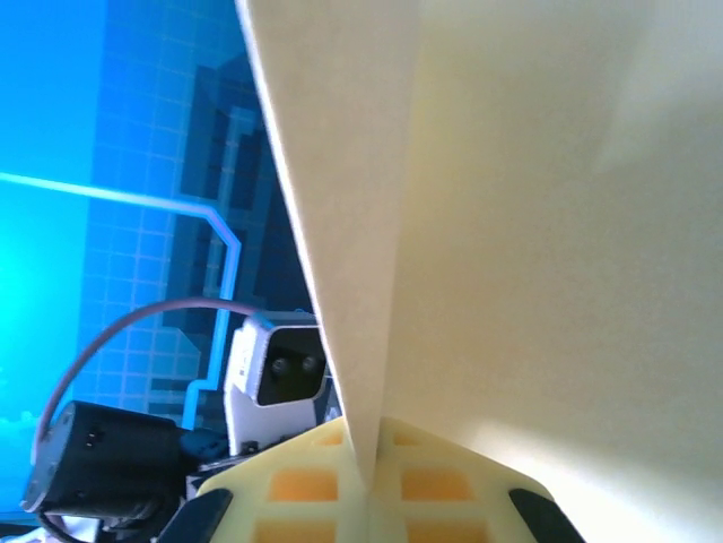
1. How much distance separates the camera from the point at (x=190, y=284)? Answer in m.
Close to 0.669 m.
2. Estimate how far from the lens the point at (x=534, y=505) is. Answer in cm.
6.0 cm, roughly.
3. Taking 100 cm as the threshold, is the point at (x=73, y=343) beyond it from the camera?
No.
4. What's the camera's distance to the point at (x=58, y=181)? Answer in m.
0.570 m.
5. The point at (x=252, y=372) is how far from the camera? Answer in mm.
210 mm from the camera.
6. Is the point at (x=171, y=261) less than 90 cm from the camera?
Yes.
